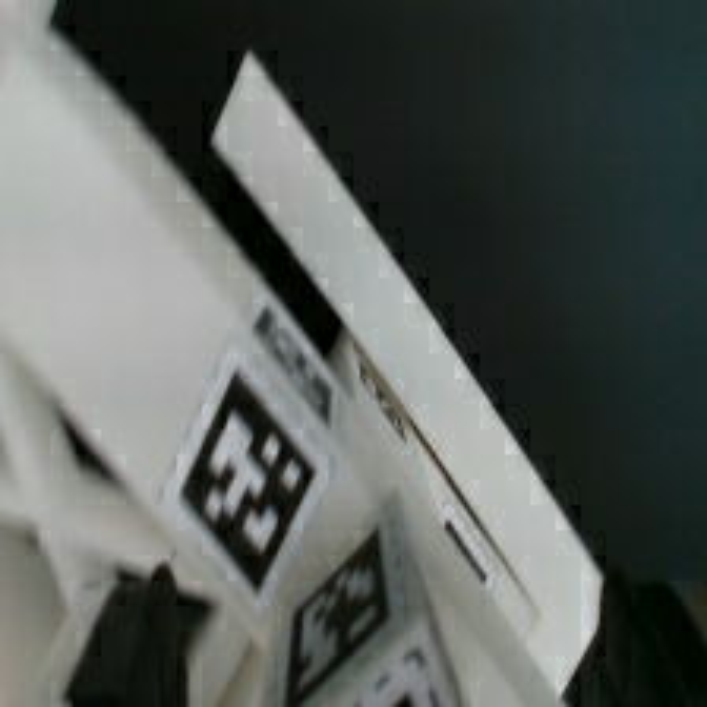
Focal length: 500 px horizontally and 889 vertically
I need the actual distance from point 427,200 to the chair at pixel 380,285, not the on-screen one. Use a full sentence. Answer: The straight-line distance between point 427,200 and the chair at pixel 380,285 is 1.5 inches.
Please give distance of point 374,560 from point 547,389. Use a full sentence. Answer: Point 374,560 and point 547,389 sit about 5.3 inches from each other.
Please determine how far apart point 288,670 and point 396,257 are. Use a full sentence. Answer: The real-world distance between point 288,670 and point 396,257 is approximately 4.8 inches.
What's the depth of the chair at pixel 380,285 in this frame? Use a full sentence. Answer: The distance between the lens and the chair at pixel 380,285 is 6.7 inches.
